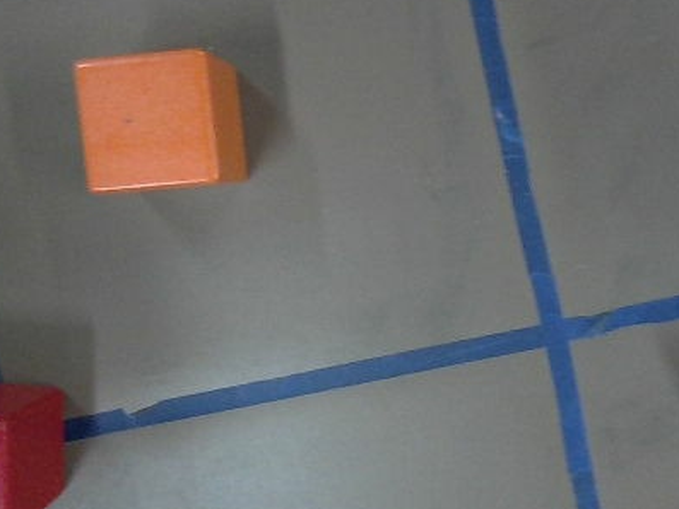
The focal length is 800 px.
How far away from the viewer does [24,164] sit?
35.0cm

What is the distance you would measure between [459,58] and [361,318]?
0.117 metres

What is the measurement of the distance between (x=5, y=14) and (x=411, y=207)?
19.0 cm

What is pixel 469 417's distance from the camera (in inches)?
13.43

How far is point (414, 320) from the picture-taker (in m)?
0.340

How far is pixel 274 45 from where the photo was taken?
334mm

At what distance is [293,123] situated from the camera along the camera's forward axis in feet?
1.104

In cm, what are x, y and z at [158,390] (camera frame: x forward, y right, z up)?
(35.5, -7.9, -6.0)

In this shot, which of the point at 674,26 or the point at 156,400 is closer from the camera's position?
the point at 674,26

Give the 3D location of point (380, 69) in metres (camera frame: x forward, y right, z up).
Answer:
(0.331, 0.017, 0.077)

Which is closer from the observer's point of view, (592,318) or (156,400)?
(592,318)

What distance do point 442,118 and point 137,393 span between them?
178mm

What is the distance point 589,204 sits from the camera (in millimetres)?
327

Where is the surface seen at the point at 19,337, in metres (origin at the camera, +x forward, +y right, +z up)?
(0.359, -0.140, -0.036)

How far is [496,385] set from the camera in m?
0.339

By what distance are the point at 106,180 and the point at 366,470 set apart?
0.537 ft

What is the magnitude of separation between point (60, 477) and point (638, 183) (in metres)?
0.279

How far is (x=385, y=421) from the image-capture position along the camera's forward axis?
1.132ft

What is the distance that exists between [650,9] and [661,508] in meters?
0.211

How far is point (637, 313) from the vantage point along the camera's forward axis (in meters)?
0.329
